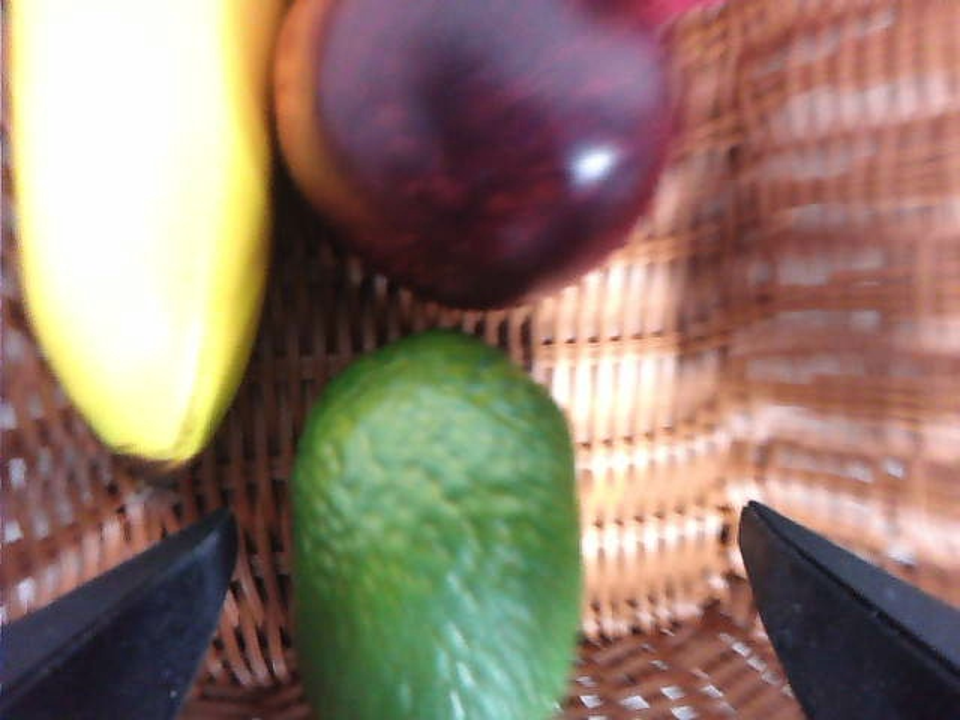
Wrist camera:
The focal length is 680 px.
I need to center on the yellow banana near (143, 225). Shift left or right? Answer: Left
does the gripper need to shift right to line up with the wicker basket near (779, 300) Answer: Yes
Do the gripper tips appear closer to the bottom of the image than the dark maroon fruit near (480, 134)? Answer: Yes
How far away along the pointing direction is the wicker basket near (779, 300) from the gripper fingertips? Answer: 4.0 centimeters
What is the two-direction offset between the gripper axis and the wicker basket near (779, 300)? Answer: Right: 6.2 centimeters, up: 3.1 centimeters
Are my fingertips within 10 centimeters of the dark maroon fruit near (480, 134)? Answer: Yes
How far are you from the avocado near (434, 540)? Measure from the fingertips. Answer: 2.3 centimeters
